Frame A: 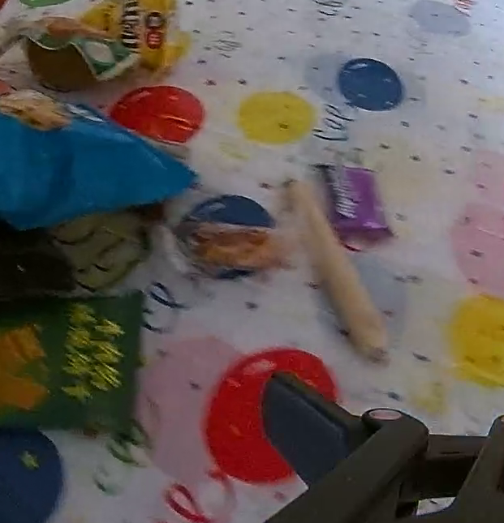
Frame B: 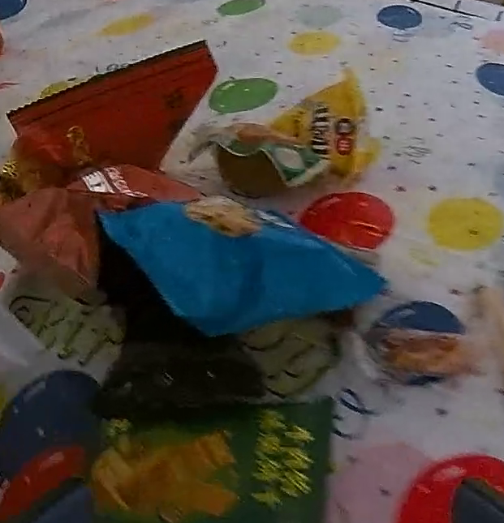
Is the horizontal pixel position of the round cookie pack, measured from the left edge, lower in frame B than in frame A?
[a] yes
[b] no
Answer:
[b]
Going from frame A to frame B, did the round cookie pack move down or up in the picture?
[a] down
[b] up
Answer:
[a]
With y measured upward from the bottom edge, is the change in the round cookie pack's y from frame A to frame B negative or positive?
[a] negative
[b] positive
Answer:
[a]
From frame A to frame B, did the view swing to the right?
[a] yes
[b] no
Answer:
[b]
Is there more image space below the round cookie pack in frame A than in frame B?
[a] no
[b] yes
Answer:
[b]
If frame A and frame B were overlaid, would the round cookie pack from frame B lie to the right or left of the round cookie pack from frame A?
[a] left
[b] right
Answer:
[b]
